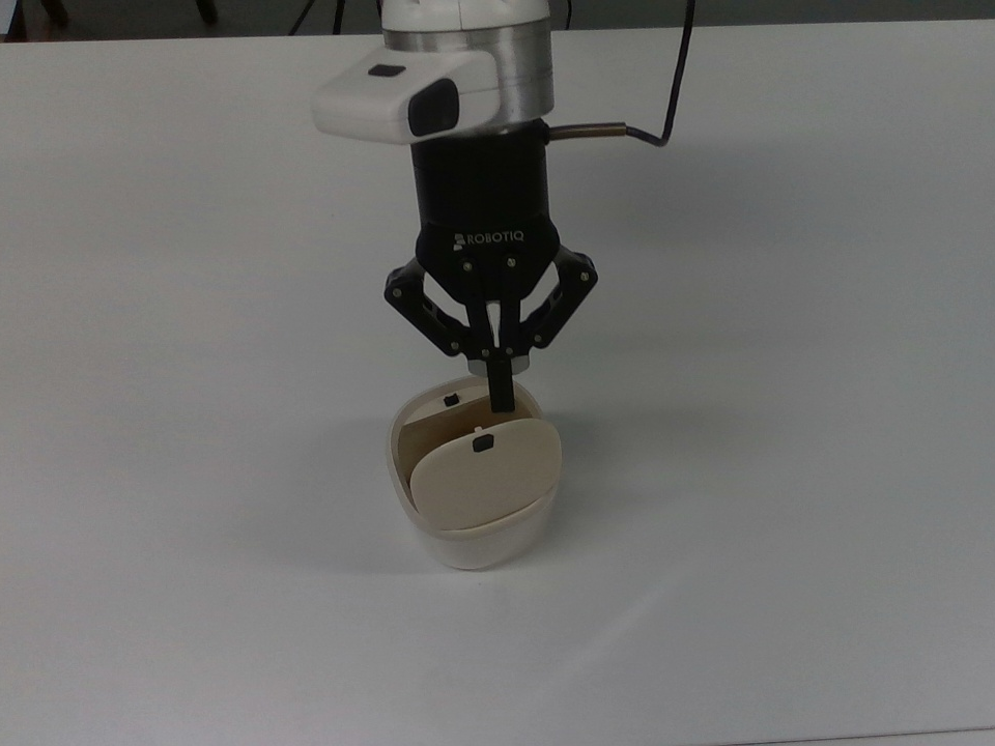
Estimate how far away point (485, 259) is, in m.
0.533
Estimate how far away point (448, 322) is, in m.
0.569
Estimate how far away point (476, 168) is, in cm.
48.3
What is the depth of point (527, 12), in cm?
45.6
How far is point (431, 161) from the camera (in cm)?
48.9
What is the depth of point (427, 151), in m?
0.488
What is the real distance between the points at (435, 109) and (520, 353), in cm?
16.9
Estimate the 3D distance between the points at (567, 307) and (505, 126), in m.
0.115
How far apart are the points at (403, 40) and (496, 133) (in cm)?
6.5
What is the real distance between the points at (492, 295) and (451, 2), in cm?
16.7
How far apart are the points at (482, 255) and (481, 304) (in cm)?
2.8
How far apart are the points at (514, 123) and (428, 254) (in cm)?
9.1
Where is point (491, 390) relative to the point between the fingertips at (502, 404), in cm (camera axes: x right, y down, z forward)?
-0.6, -1.0, -1.7
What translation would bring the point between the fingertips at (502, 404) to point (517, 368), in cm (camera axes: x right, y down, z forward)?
1.0, -2.3, -1.8
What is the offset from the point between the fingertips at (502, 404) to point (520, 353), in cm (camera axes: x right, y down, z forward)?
1.3, -3.2, -2.9
